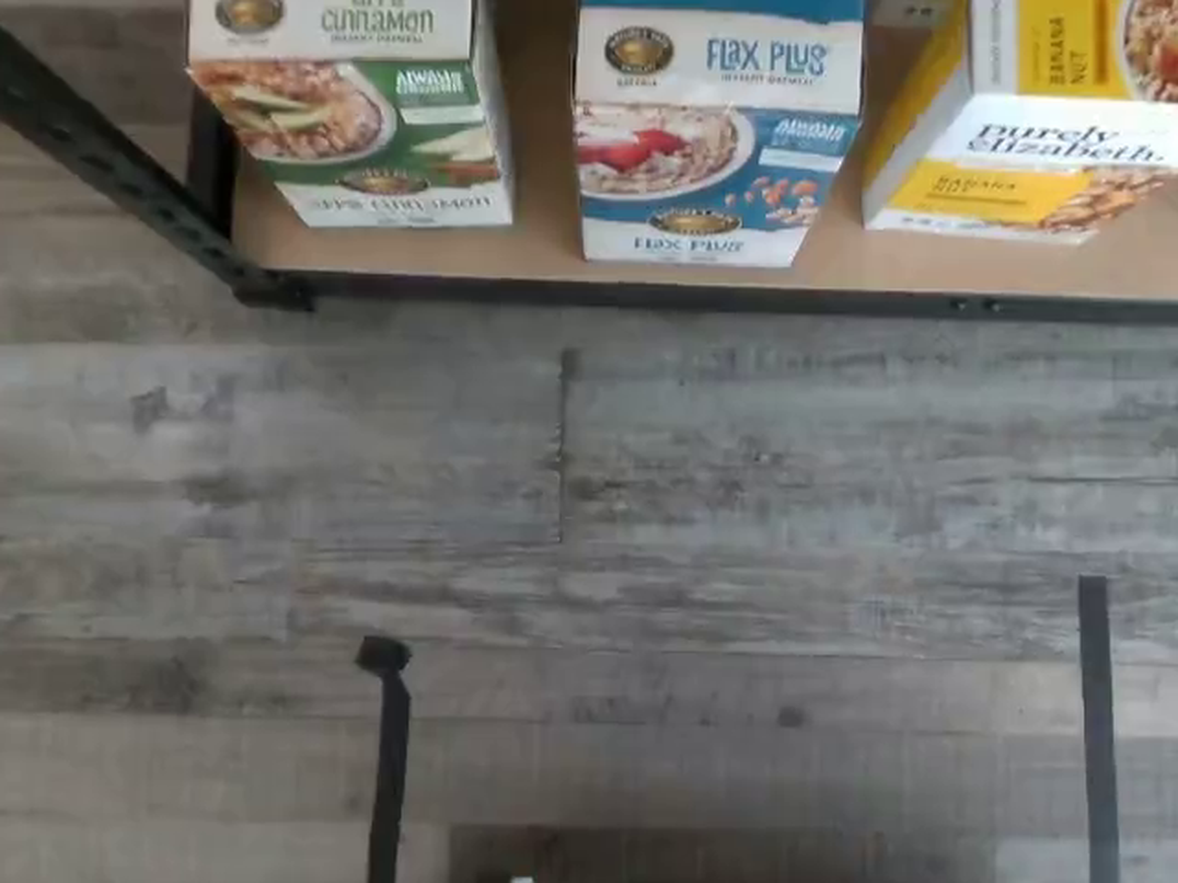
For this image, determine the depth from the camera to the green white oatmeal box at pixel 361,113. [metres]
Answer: 0.516
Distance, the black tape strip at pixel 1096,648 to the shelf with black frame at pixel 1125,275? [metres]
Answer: 0.239
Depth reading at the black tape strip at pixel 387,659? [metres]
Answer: 0.735
